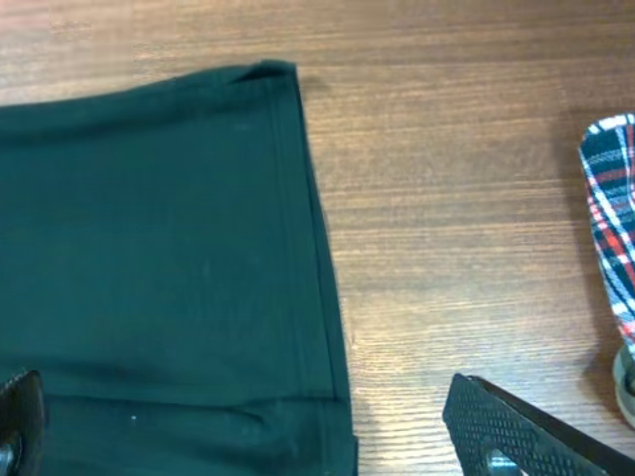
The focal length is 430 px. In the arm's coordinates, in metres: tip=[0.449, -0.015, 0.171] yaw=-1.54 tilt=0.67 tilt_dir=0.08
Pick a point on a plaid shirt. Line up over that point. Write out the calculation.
Plaid shirt: pixel (633, 146)
Where the gripper would land: (269, 360)
Error right in the picture: about 0.229 m
Error up in the picture: about 0.130 m
Picture right, in the arm's axes = (cos(yaw), sin(yaw)) = (cos(-1.54), sin(-1.54)) = (0.031, -1.000)
Picture up, in the arm's axes = (-sin(yaw), cos(yaw)) = (1.000, 0.031)
Move = error right * picture right + error up * picture up = 0.229 * (0.031, -1.000) + 0.130 * (1.000, 0.031) = (0.137, -0.225) m
Target = tip + move = (0.449, -0.015) + (0.137, -0.225) = (0.586, -0.240) m
Distance to move = sqrt(0.137^2 + (-0.225)^2) = 0.263 m
Lined up before the move (within 0.02 m)? 0.263 >= 0.02, so no
